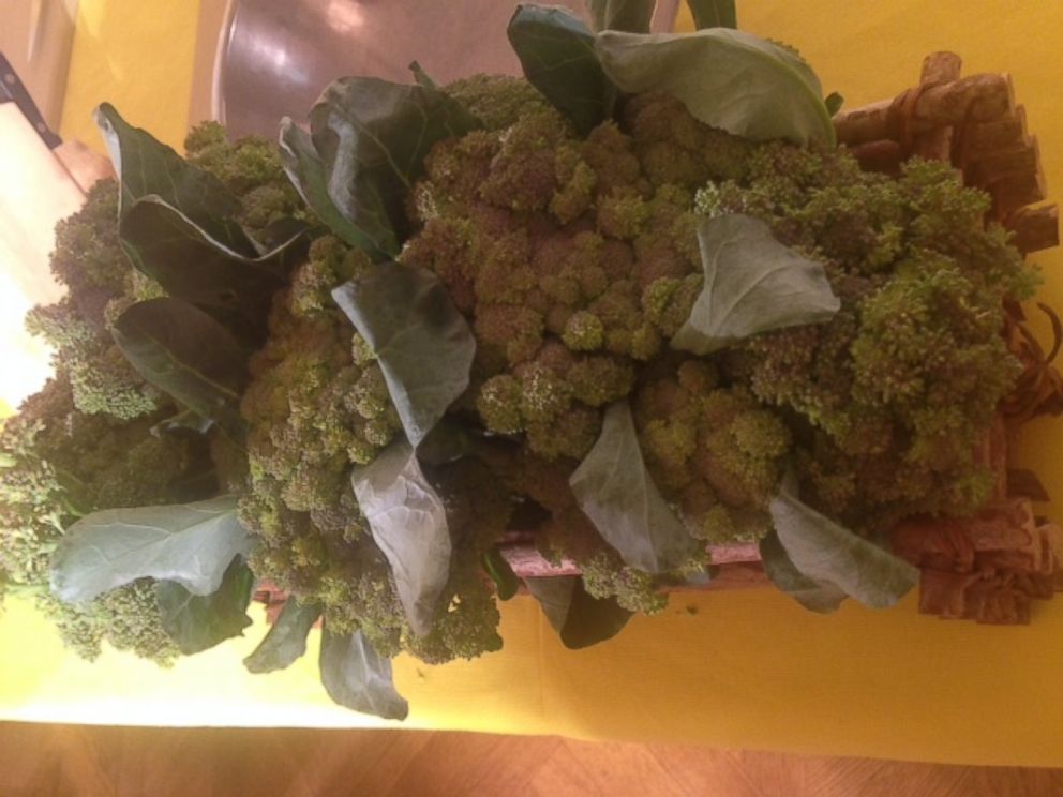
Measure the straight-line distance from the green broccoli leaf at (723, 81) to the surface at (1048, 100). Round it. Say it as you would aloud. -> twenty-eight centimetres
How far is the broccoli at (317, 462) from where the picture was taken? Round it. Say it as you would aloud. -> fifty-five centimetres
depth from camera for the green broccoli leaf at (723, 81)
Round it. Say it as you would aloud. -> fifty-one centimetres
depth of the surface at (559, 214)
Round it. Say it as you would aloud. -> fifty-four centimetres
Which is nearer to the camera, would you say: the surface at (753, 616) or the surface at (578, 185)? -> the surface at (578, 185)
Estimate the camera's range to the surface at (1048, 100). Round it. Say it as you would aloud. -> seventy centimetres
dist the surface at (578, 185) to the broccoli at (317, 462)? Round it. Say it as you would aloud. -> seventeen centimetres
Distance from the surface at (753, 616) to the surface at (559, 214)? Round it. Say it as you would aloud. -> twenty-nine centimetres
